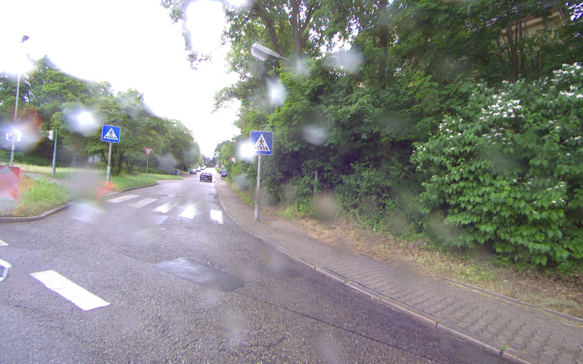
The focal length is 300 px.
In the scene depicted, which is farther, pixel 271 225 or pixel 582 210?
pixel 271 225

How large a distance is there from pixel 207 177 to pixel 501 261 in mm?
42106

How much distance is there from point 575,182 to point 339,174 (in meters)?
6.57

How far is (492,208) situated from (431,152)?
64.4 inches

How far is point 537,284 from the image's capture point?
5.17 metres

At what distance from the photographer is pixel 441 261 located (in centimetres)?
643

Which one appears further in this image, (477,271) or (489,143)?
(477,271)

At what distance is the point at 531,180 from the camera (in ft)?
17.3

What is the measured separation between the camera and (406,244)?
7528 mm

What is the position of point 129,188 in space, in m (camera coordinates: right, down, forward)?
(-9.52, -0.11, 17.42)

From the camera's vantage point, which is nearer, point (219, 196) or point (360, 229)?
point (360, 229)

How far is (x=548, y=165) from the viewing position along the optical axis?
4891 millimetres

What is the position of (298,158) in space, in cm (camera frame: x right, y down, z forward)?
(23, -128, 1263)

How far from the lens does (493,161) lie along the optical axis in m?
5.56

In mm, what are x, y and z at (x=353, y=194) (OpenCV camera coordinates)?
(2001, 127, 9815)

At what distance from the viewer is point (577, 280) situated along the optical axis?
4.95m

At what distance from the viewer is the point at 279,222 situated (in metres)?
10.8

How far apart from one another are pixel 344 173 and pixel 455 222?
19.6 ft

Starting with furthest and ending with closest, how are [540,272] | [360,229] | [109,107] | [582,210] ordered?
[109,107], [360,229], [540,272], [582,210]

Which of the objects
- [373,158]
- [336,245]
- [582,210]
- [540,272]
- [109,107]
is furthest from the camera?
[109,107]

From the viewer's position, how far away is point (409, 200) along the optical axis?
860 cm

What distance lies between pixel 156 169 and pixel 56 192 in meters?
59.8

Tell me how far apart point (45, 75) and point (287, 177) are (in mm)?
43487
